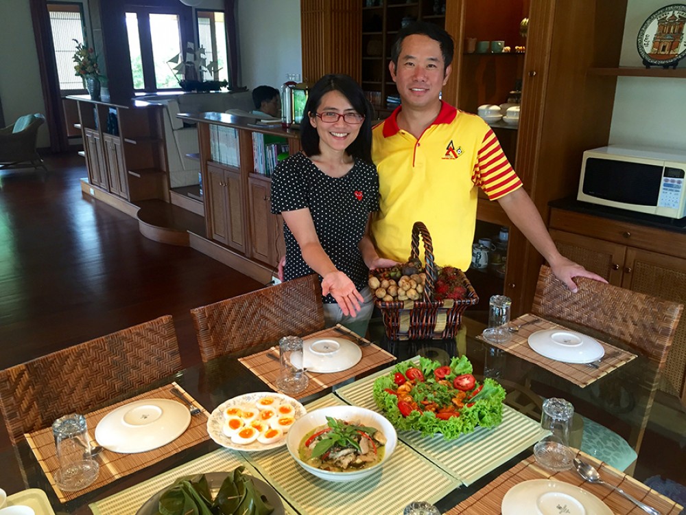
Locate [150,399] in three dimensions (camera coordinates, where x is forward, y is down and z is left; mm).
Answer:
(1354, 339, 461)

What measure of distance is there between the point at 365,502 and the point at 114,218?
225 inches

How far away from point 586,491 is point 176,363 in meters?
1.08

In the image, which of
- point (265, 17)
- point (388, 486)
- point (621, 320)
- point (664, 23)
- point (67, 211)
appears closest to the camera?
point (388, 486)

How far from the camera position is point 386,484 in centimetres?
106

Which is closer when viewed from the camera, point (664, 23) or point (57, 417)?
point (57, 417)

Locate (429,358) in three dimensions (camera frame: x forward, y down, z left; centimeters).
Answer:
(154, 27, -24)

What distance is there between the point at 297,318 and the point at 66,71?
976 centimetres

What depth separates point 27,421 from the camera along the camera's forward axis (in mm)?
1295

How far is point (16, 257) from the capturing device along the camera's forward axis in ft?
16.0

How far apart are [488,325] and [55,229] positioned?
5144mm

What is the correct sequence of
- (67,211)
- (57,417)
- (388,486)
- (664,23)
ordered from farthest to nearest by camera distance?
(67,211), (664,23), (57,417), (388,486)

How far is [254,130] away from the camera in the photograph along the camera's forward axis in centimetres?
387

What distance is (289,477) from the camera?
1.09m

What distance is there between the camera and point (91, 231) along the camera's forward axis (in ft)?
18.4

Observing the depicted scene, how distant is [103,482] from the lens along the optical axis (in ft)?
3.54

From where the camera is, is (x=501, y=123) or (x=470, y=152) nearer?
(x=470, y=152)

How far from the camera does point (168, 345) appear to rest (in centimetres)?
156

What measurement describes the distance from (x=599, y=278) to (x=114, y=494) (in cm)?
151

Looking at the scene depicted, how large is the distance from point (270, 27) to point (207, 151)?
4823 millimetres

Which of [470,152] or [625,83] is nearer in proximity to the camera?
[470,152]

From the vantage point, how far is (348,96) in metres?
1.73

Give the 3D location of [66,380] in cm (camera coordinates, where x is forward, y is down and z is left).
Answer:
(138, 30, 68)
